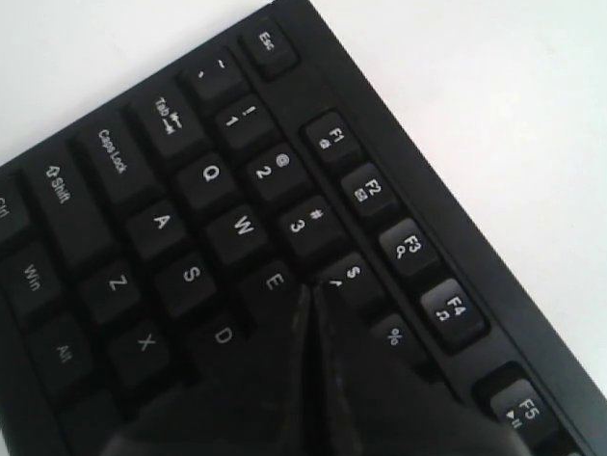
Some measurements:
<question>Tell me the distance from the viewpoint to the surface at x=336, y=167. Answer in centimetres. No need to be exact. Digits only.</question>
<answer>13</answer>
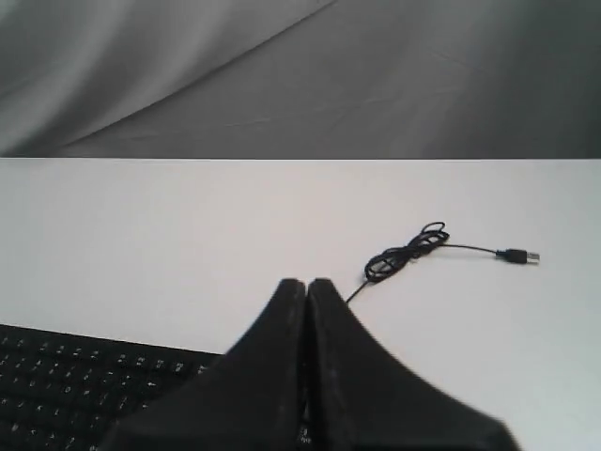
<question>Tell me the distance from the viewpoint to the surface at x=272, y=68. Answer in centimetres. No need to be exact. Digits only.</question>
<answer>103</answer>
